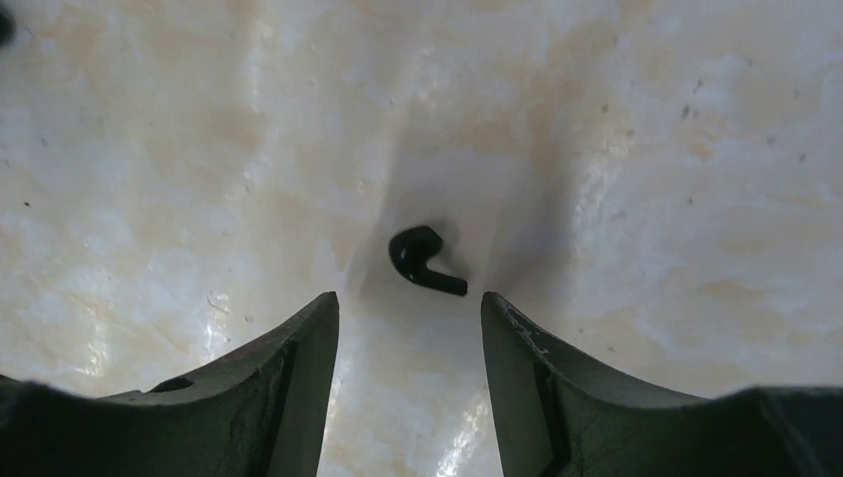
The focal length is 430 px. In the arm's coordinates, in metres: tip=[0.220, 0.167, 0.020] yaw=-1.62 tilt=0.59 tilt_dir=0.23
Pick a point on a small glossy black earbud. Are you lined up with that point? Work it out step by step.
Small glossy black earbud: pixel (417, 243)
Going straight down, the gripper lands at: (415, 290)
Gap right in the image ≈ 0.001 m
Gap up in the image ≈ 0.019 m
Image right, in the arm's axes = (cos(yaw), sin(yaw)) = (cos(-1.62), sin(-1.62)) = (-0.049, -0.999)
Image up, in the arm's axes = (-sin(yaw), cos(yaw)) = (0.999, -0.049)
Move = gap right × image right + gap up × image up = 0.001 × (-0.049, -0.999) + 0.019 × (0.999, -0.049) = (0.019, -0.002) m
New position = tip + move = (0.220, 0.167) + (0.019, -0.002) = (0.239, 0.165) m
Distance to move = √(0.019² + (-0.002)²) = 0.019 m
Lined up (within 0.02 m)? 0.019 < 0.02, so yes
